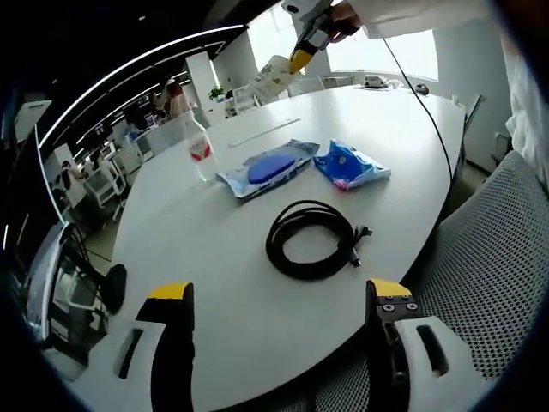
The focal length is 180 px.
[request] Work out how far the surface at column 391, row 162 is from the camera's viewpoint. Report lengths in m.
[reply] 0.316 meters
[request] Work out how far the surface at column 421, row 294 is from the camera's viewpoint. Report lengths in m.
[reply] 0.132 meters
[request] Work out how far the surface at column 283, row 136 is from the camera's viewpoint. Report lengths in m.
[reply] 0.536 meters
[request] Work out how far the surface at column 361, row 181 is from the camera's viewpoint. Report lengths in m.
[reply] 0.274 meters
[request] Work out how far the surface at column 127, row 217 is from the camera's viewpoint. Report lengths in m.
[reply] 0.404 meters
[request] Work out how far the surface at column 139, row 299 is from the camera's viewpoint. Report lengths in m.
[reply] 0.195 meters
